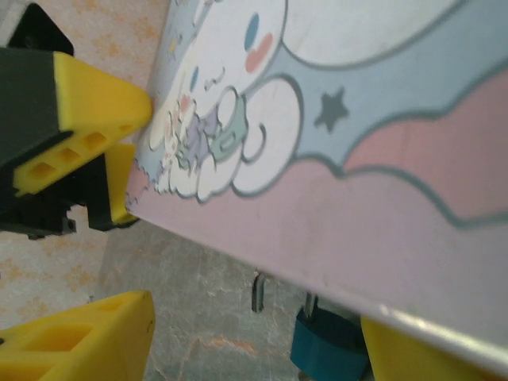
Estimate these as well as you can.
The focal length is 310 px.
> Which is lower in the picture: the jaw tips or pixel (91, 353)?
pixel (91, 353)
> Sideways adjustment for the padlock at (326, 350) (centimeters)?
right: 2.2cm
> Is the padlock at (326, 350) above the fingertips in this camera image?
no
